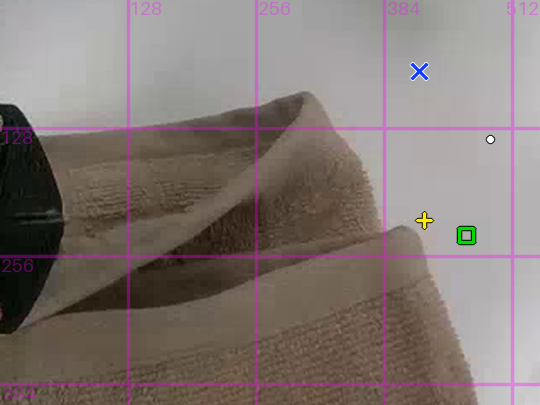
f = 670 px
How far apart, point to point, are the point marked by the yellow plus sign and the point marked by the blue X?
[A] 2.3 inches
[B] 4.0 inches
[B]
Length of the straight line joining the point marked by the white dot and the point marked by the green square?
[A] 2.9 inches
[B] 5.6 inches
[A]
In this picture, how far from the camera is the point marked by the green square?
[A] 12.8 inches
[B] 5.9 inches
[A]
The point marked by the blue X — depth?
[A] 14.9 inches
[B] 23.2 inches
[A]
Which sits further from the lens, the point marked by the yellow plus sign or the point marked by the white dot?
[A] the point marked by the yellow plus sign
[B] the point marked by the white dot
[B]
